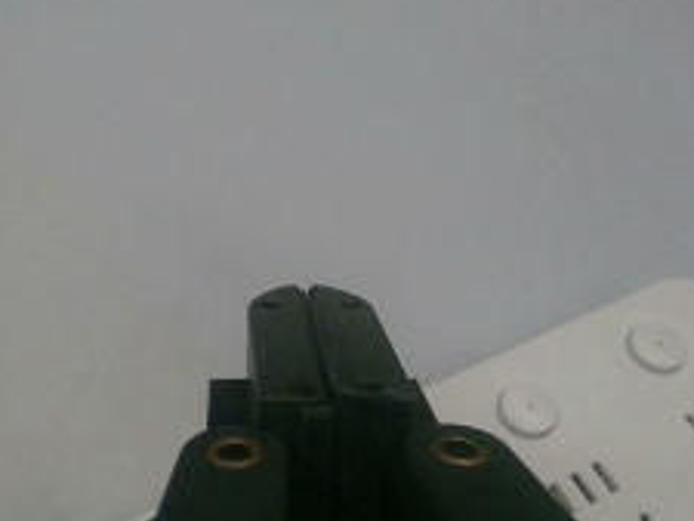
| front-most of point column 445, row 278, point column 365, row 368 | point column 365, row 368 |
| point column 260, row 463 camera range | 2.7 inches |
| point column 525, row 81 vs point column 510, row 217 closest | point column 510, row 217 |
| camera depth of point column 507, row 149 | 11.1 inches |
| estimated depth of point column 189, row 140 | 10.6 inches |
